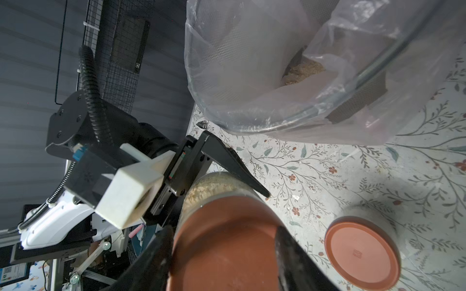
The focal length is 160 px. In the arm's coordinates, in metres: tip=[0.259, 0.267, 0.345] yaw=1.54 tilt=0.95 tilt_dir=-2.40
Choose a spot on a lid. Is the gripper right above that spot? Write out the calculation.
Lid: pixel (361, 251)
Going straight down, the gripper lands at: (226, 235)
Gap right in the image ≈ 0.036 m
Gap up in the image ≈ -0.064 m
Image right, in the arm's axes = (cos(yaw), sin(yaw)) = (cos(1.54), sin(1.54)) = (0.031, 1.000)
Image up, in the arm's axes = (-sin(yaw), cos(yaw)) = (-1.000, 0.031)
Move = gap right × image right + gap up × image up = 0.036 × (0.031, 1.000) + (-0.064) × (-1.000, 0.031) = (0.065, 0.034) m
New position = tip + move = (0.259, 0.267) + (0.065, 0.034) = (0.324, 0.301) m
Length of the move = √(0.065² + 0.034²) = 0.073 m
Lined up (within 0.02 m)? 0.073 ≥ 0.02, so no
